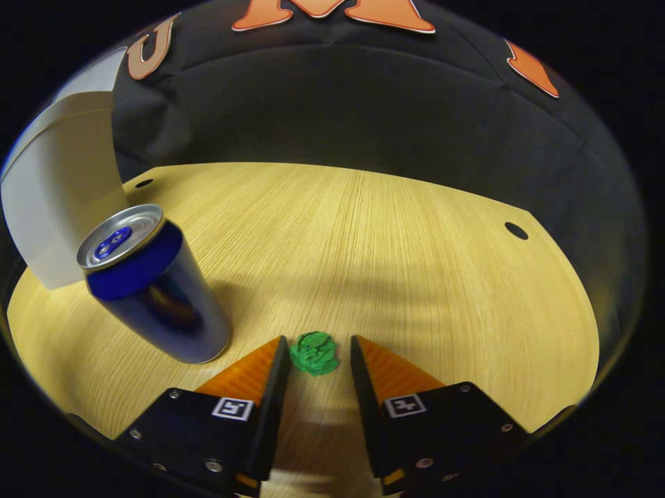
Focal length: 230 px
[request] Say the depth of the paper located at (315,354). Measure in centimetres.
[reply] 12.1 cm from the camera.
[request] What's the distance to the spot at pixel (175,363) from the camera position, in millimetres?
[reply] Its depth is about 111 mm.
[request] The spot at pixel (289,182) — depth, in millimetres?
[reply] Somewhere near 353 mm.
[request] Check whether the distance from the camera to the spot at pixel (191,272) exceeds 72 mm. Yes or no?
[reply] Yes
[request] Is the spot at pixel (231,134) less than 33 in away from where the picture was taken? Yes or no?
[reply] Yes
